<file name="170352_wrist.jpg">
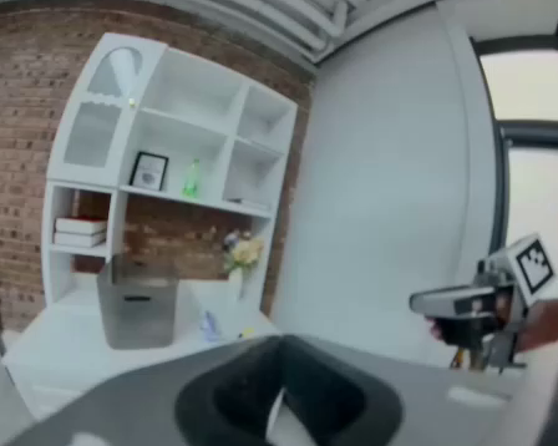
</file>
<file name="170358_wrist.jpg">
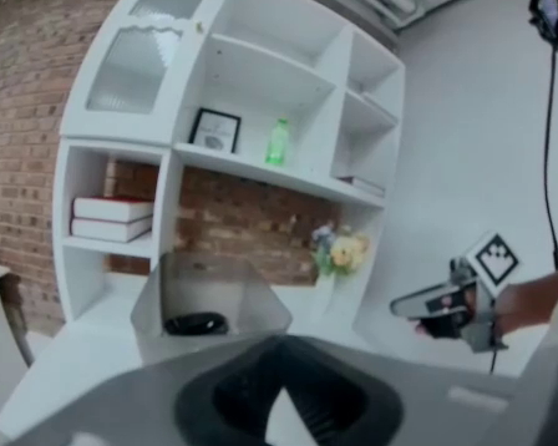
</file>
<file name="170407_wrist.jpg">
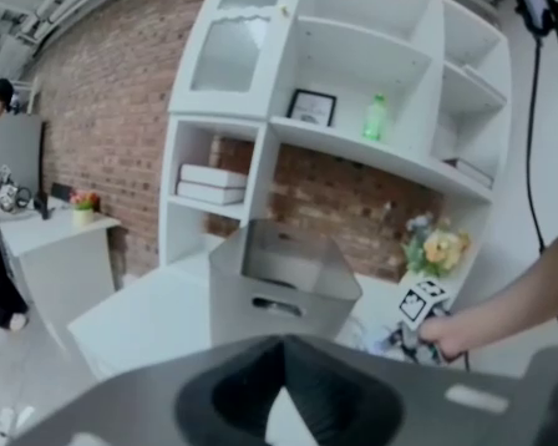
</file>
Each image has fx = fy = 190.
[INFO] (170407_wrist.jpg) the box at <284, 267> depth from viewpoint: 0.608 m
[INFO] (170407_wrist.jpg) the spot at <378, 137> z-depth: 0.532 m
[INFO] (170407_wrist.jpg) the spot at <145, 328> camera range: 0.340 m
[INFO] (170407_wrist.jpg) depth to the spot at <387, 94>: 0.582 m
